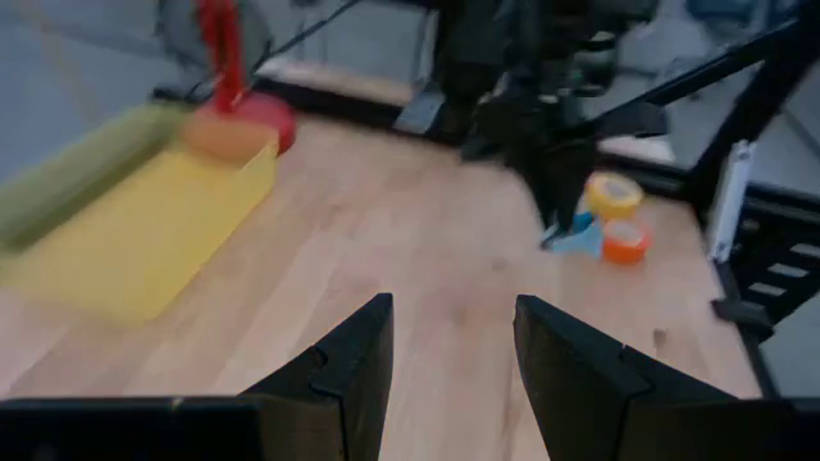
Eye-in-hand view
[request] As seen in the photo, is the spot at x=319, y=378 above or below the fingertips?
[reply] In the photo, the spot at x=319, y=378 is below the fingertips.
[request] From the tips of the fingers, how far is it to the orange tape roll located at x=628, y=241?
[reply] The fingertips are 0.442 m from the orange tape roll located at x=628, y=241.
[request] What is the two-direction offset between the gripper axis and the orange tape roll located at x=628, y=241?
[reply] To center the orange tape roll located at x=628, y=241 on the tool axis, the gripper moves 0.239 m to the right and 0.115 m down.
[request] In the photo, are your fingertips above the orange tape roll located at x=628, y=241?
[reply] No.
